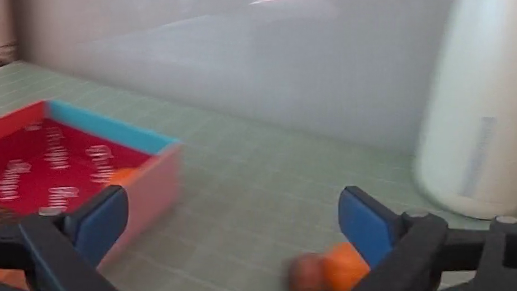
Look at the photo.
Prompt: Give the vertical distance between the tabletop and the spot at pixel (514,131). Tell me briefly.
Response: The spot at pixel (514,131) is 3.9 in above the tabletop.

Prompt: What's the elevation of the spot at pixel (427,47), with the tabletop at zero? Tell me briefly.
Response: Measured up from the tabletop, the spot at pixel (427,47) is at 4.9 in.

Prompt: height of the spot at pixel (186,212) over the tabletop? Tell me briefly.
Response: Measured up from the tabletop, the spot at pixel (186,212) is at 0.0 in.

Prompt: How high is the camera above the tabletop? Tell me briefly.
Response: The lens's height over the tabletop is 8.8 in.

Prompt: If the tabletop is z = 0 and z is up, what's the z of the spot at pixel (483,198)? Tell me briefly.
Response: Measured up from the tabletop, the spot at pixel (483,198) is at 1.2 in.

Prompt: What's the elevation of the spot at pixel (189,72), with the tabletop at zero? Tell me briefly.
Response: The spot at pixel (189,72) is 1.2 in above the tabletop.

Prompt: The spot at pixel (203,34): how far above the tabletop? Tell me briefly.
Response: Measured up from the tabletop, the spot at pixel (203,34) is at 3.5 in.

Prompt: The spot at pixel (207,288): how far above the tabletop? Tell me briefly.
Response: Relative to the tabletop, the height of the spot at pixel (207,288) is 0.0 in.

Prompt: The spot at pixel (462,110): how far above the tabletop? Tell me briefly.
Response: Relative to the tabletop, the height of the spot at pixel (462,110) is 4.0 in.

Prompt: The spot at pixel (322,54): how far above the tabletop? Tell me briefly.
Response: Measured up from the tabletop, the spot at pixel (322,54) is at 3.6 in.

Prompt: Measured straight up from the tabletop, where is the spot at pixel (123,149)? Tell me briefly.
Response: Relative to the tabletop, the height of the spot at pixel (123,149) is 1.4 in.

